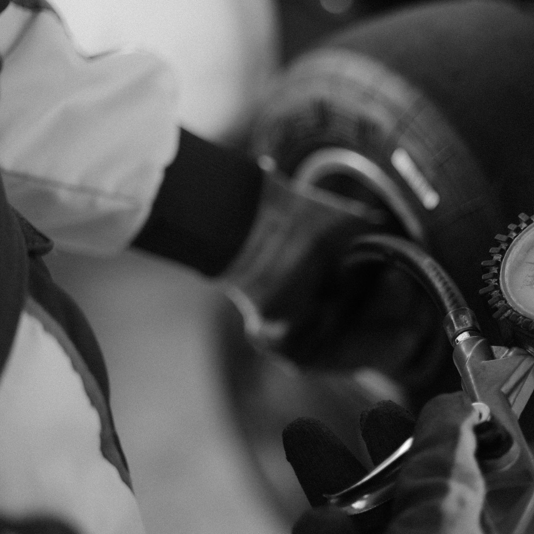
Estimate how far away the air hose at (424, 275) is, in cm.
105.9
